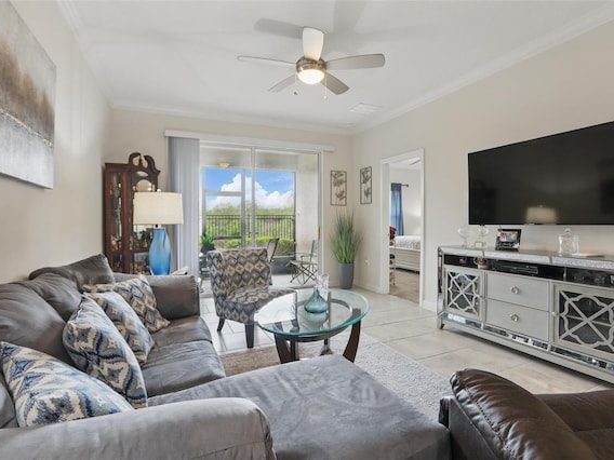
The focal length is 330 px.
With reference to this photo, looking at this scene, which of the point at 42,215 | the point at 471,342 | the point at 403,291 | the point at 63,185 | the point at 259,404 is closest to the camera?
the point at 259,404

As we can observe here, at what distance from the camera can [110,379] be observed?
3.88ft

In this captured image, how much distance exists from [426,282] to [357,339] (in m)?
2.20

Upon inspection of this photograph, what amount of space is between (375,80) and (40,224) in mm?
3331

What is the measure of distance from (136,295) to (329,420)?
4.96ft

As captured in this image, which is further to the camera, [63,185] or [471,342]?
[471,342]

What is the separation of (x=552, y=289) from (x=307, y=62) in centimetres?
263

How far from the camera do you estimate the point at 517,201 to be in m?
2.96

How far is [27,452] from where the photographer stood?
2.03 feet

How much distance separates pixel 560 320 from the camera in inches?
95.1

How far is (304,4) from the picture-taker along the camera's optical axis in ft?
7.91

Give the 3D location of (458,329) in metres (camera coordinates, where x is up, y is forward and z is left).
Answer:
(-1.04, 3.37, -1.59)

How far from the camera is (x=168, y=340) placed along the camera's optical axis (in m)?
1.97

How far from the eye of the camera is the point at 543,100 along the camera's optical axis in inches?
114

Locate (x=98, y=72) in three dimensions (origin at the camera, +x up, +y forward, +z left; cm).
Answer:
(163, 352, 215)

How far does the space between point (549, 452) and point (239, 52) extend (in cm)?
344

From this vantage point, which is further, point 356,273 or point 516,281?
point 356,273

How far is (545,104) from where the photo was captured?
9.43 feet

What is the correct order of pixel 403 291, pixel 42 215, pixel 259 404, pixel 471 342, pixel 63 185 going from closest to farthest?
pixel 259 404, pixel 42 215, pixel 63 185, pixel 471 342, pixel 403 291

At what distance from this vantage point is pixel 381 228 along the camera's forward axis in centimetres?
514

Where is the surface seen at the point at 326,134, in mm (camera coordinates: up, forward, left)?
(1663, 5720, -359)

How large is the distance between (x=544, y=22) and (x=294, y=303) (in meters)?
3.04
